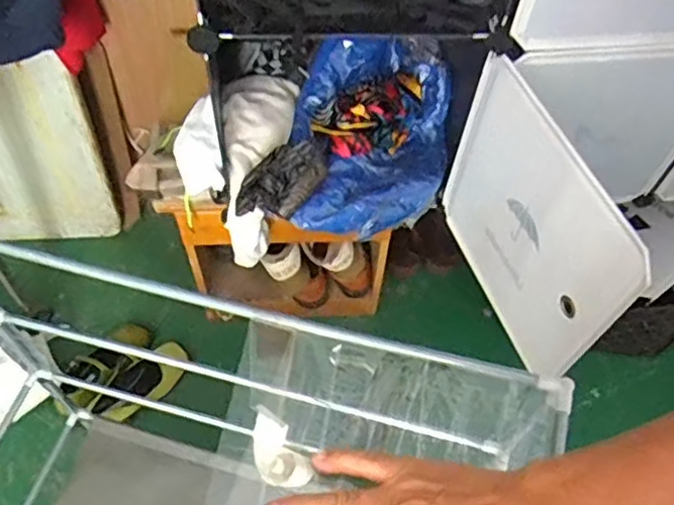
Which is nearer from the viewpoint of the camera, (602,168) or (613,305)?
(613,305)

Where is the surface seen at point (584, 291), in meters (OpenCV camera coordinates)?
(0.296, 0.046, 0.754)

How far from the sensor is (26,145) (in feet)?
4.769

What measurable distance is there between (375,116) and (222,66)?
26.9 cm

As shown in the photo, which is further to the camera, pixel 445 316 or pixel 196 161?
pixel 445 316

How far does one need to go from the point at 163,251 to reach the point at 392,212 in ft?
3.005

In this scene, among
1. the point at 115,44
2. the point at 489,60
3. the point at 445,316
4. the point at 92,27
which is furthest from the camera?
the point at 445,316

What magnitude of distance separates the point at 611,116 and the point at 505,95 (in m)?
0.216

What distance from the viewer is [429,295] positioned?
1612mm

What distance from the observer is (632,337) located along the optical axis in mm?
1457

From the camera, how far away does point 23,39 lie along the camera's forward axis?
3.717 ft

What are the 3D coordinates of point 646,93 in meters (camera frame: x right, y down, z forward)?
(0.431, -0.222, 0.879)

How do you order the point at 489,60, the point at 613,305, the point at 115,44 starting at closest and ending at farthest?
the point at 613,305 < the point at 489,60 < the point at 115,44

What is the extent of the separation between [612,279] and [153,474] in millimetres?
699

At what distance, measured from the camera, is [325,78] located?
1075 mm

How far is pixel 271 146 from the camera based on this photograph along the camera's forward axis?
3.383 feet

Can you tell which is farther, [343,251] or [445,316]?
[445,316]

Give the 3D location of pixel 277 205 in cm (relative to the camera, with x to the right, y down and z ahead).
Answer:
(-8.9, -7.0, 96.8)

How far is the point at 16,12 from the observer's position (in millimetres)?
1075

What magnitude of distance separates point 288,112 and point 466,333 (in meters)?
0.793

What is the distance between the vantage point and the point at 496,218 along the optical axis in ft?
2.982

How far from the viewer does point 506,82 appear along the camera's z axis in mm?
794

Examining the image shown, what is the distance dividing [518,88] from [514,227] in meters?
0.195
